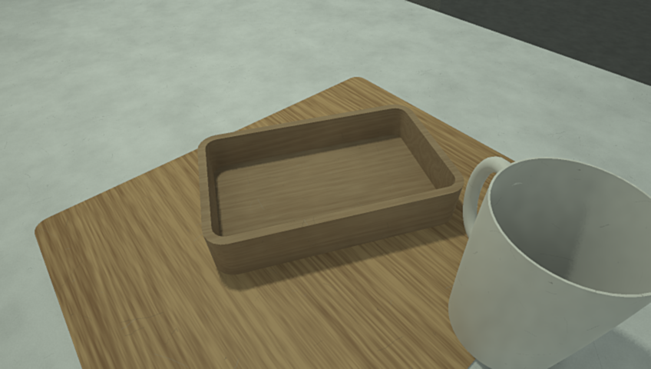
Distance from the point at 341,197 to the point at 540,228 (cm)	15.4
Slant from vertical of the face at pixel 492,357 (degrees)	4
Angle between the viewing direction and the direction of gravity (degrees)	45
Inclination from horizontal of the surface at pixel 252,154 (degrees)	90
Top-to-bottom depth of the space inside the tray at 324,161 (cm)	3.3
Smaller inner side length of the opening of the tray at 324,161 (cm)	11.3
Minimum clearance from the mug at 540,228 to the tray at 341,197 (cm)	1.3
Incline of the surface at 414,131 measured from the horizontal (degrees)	89
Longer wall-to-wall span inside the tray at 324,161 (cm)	19.2
